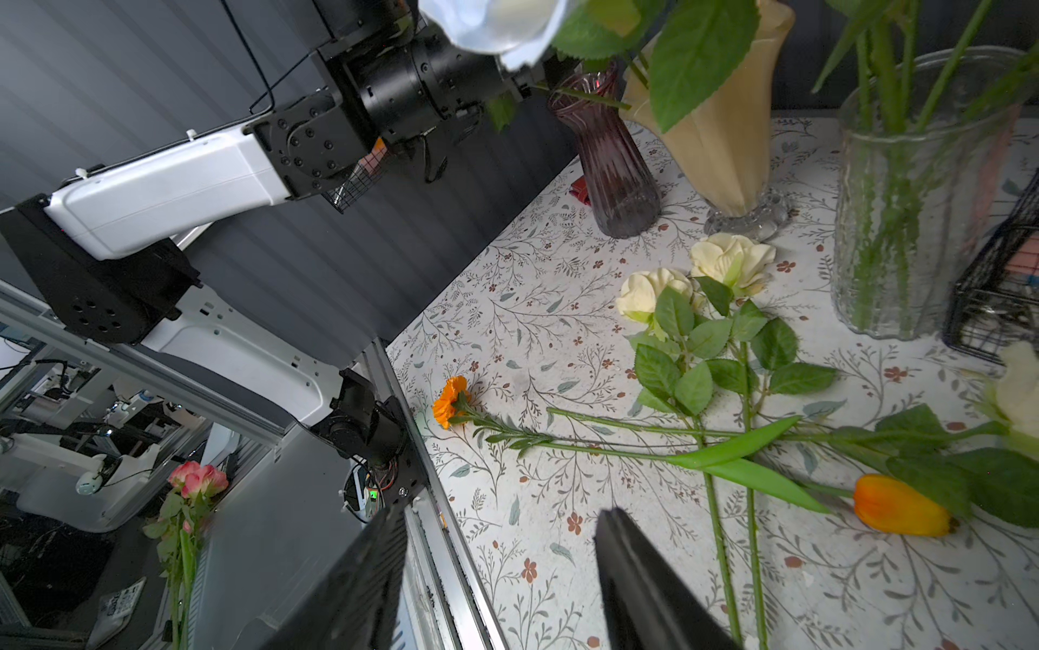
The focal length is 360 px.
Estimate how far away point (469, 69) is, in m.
0.252
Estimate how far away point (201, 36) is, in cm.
52.0
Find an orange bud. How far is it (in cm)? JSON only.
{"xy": [900, 506], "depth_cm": 24.0}
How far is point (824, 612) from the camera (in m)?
0.253
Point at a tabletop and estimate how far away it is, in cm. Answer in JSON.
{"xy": [505, 316], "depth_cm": 62.5}
